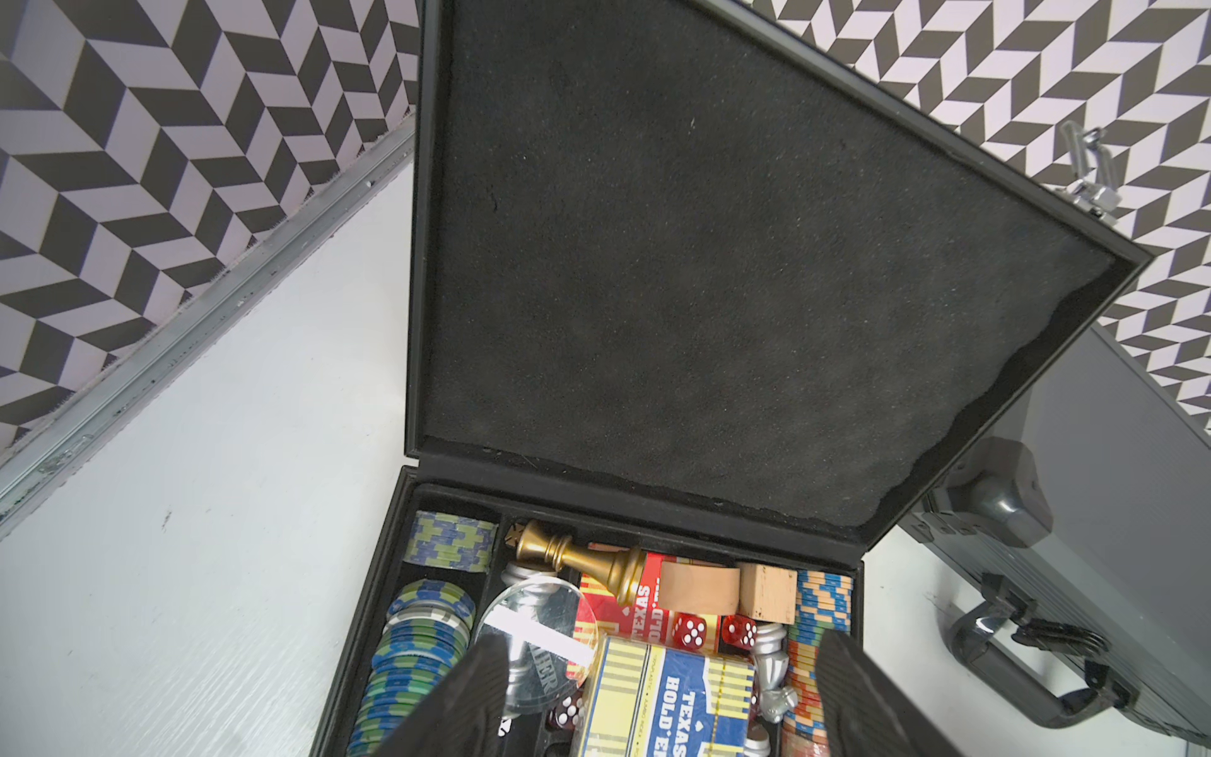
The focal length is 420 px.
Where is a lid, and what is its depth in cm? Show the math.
Location: (719, 261)
Edges: (413, 258), (1106, 306)
Size in the image = sqrt((1106 - 413)^2 + (306 - 258)^2) = 695 px
True size: about 30.7 cm
Distance = focal length * true size / size in the image = 420 * 30.7 / 695 = 18.6 cm
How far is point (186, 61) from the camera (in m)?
0.228
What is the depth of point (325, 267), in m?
0.312
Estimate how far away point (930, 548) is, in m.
0.349
